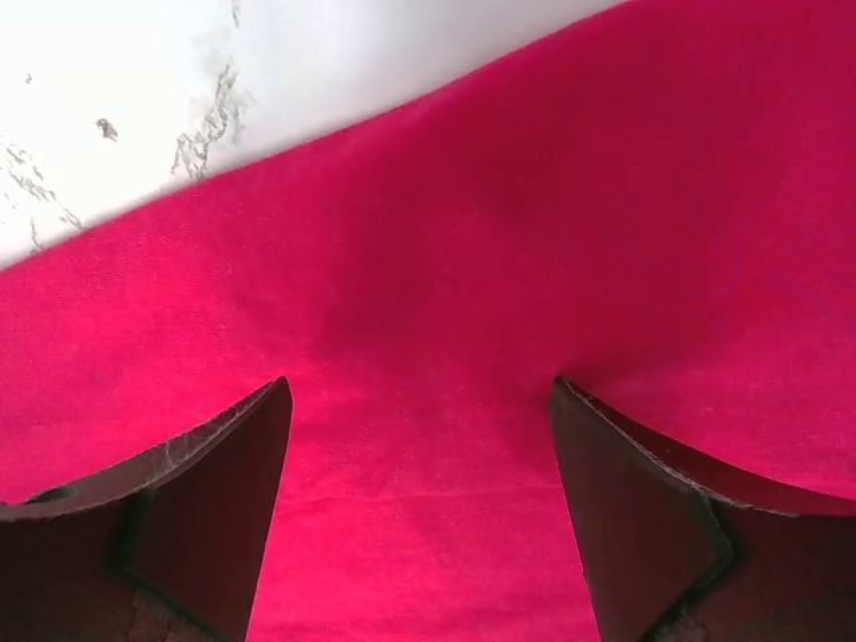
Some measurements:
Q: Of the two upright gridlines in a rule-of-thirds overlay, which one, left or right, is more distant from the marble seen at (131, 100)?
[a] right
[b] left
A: [a]
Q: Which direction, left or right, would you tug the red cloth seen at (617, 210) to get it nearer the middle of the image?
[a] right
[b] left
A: [b]
